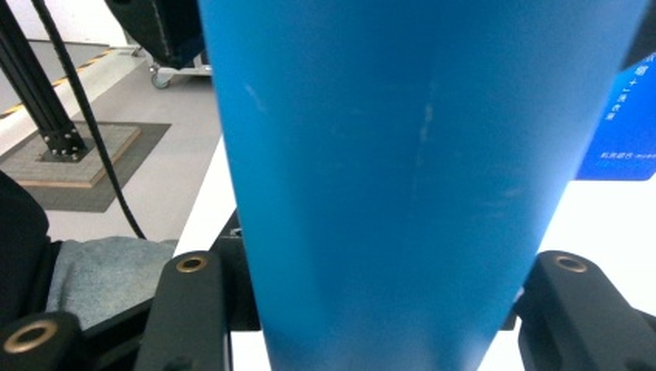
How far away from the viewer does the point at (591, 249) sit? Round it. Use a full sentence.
The z-distance from the camera to the point at (591, 249) is 23 cm.

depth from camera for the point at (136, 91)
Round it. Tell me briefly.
The depth of the point at (136, 91) is 206 cm.

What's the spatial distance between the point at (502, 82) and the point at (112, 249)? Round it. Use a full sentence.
In the real scene, the point at (502, 82) and the point at (112, 249) are separated by 38 cm, point to point.

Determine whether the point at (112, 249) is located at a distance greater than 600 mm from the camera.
No.

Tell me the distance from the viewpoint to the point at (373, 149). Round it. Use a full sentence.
The distance from the camera to the point at (373, 149) is 4 cm.

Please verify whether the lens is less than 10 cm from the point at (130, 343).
Yes.

